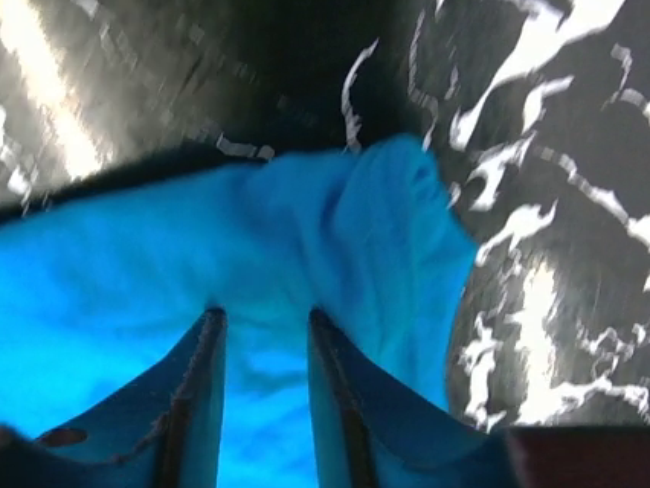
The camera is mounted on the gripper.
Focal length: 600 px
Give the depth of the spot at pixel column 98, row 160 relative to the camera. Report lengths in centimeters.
13.6

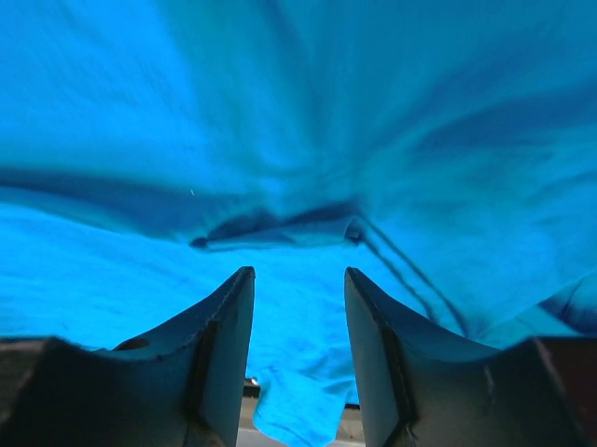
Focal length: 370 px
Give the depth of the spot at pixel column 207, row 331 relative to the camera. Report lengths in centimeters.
8.4

